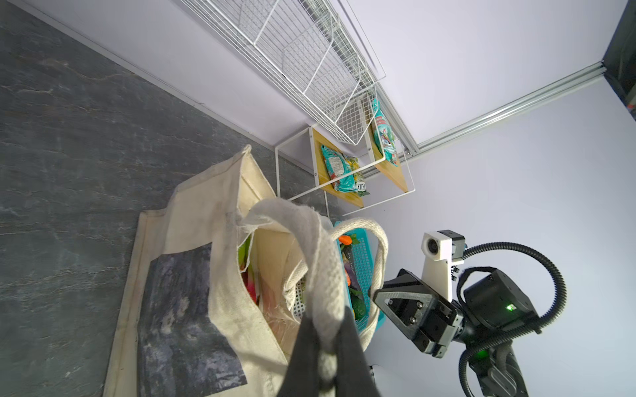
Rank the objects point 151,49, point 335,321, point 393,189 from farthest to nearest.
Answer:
1. point 393,189
2. point 151,49
3. point 335,321

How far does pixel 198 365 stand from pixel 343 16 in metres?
0.584

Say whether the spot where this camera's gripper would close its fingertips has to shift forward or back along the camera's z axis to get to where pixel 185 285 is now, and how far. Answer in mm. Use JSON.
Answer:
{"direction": "forward", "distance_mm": 176}

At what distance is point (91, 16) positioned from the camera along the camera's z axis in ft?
1.354

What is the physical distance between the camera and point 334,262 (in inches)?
3.24

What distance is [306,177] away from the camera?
2.986ft

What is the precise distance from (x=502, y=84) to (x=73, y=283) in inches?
42.54

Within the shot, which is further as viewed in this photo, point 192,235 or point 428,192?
point 428,192

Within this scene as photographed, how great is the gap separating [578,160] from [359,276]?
782 mm

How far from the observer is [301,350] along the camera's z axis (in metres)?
0.071

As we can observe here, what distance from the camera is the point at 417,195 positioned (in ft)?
2.985

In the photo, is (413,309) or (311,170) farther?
(311,170)

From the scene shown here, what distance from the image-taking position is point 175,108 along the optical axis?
20.98 inches

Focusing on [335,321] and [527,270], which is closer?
[335,321]

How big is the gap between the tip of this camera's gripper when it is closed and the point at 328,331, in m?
0.025

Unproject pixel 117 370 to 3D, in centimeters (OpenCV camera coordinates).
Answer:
(-30.1, 24.0, 32.7)

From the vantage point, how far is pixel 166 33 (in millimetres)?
456

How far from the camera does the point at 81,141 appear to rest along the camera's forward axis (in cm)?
37.6

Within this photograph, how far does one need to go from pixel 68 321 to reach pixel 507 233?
1.041 meters

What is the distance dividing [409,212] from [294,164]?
1.637 feet

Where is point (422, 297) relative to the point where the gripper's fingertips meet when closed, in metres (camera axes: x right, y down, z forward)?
(0.134, 0.075, 0.200)

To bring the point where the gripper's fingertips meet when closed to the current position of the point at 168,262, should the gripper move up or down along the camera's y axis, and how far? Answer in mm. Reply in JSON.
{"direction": "down", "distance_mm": 33}

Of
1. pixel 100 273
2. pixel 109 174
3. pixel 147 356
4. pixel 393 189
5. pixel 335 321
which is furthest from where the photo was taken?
pixel 393 189

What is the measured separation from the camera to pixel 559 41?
582 mm

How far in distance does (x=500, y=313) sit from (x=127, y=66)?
0.800 m

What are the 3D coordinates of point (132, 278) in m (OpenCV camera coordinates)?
(-0.318, 0.130, 0.373)

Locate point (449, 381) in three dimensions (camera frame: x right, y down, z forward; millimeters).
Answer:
(418, 570, 729)
